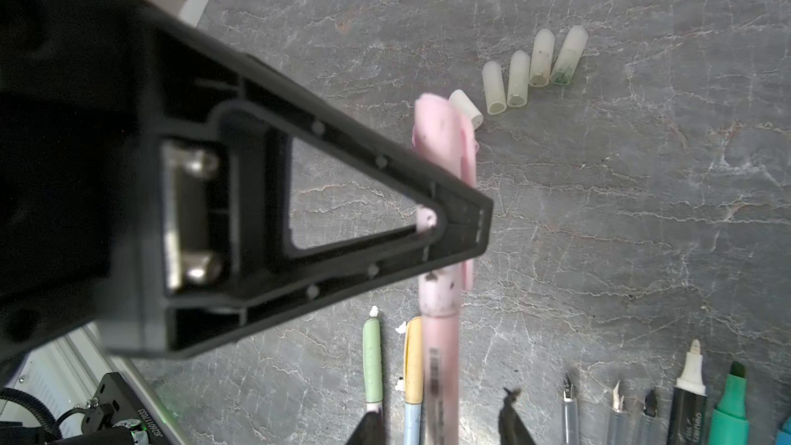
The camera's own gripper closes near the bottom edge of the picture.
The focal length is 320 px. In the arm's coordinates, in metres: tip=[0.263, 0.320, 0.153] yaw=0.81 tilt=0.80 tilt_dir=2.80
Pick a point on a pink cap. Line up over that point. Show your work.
Pink cap: pixel (438, 139)
Where the gripper would land: (440, 425)
Gap right in the picture: about 0.013 m
Gap up in the picture: about 0.073 m
Picture right, in the arm's axes = (cos(yaw), sin(yaw)) = (cos(0.81), sin(0.81)) = (0.689, 0.724)
Picture up, in the arm's axes = (-sin(yaw), cos(yaw)) = (-0.724, 0.689)
Move = gap right * picture right + gap up * picture up = 0.013 * (0.689, 0.724) + 0.073 * (-0.724, 0.689) = (-0.044, 0.060) m
New position = tip + move = (0.263, 0.320) + (-0.044, 0.060) = (0.219, 0.380) m
Distance to move = sqrt((-0.044)^2 + 0.060^2) = 0.074 m
Lined up before the move (within 0.02 m)? 0.074 >= 0.02, so no
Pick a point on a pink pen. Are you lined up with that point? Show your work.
Pink pen: pixel (438, 368)
Where the gripper would land: (440, 425)
Gap right in the picture: about 0.002 m
Gap up in the picture: about 0.017 m
Picture right, in the arm's axes = (cos(yaw), sin(yaw)) = (cos(0.81), sin(0.81)) = (0.689, 0.724)
Picture up, in the arm's axes = (-sin(yaw), cos(yaw)) = (-0.724, 0.689)
Move = gap right * picture right + gap up * picture up = 0.002 * (0.689, 0.724) + 0.017 * (-0.724, 0.689) = (-0.011, 0.013) m
New position = tip + move = (0.263, 0.320) + (-0.011, 0.013) = (0.252, 0.333) m
Distance to move = sqrt((-0.011)^2 + 0.013^2) = 0.017 m
Lined up (within 0.02 m)? 0.017 < 0.02, so yes
